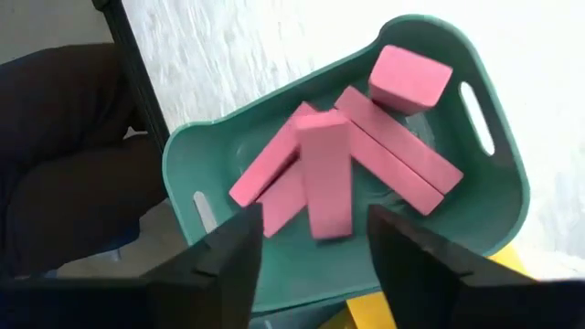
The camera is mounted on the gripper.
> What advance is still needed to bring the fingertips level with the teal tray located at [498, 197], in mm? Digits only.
15
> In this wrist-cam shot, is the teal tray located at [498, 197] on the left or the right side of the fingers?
right
